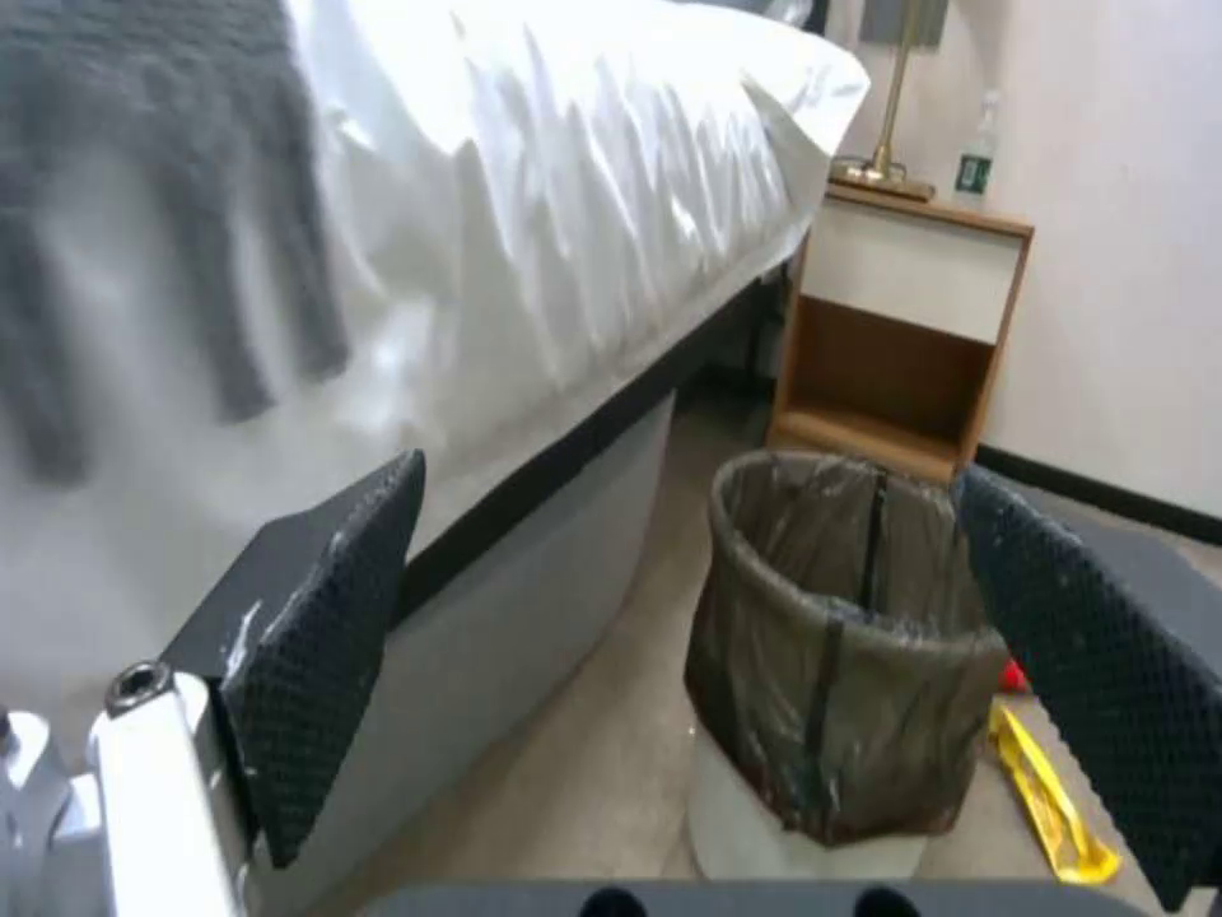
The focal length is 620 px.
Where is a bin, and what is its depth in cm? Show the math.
Location: (835, 664)
Edges: (691, 629), (997, 676)
Apparent size = √((997 − 691)² + (676 − 629)²) = 310 px
Physical size ≈ 21.1 cm
Depth = focal length × physical size / apparent size = 620 × 21.1 / 310 = 42.2 cm
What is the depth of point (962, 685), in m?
0.397
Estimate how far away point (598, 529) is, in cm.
71.7
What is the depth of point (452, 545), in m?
0.471
